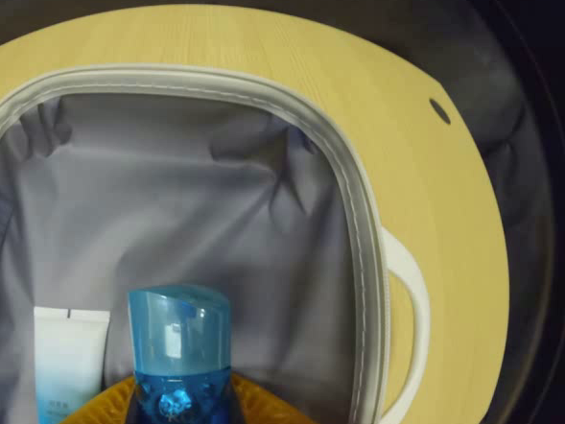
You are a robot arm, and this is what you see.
Which has the lower depth value, pixel x=143, y=159 or pixel x=50, y=242?
pixel x=50, y=242
Can you tell how far pixel x=166, y=408 is from the camera in cm? A rough figure will do.
9 cm
Camera distance of pixel x=219, y=403 in cm? A rough figure will do.
9 cm
From this vantage point, how far off is pixel x=395, y=220 in cm? A rough figure will do.
27 cm
Work out how far pixel x=129, y=170 is from the camera's viewpoint. (in cm) A rough figure will do.
18 cm
Between pixel x=48, y=197 and pixel x=50, y=242, how far is it in cm? A rough figure will do.
3 cm
What is the distance between the camera and pixel x=48, y=197 in cm? A rough figure will do.
16 cm
Q: distance between pixel x=166, y=408 and pixel x=219, y=403 in cm? A rough figure will do.
2 cm
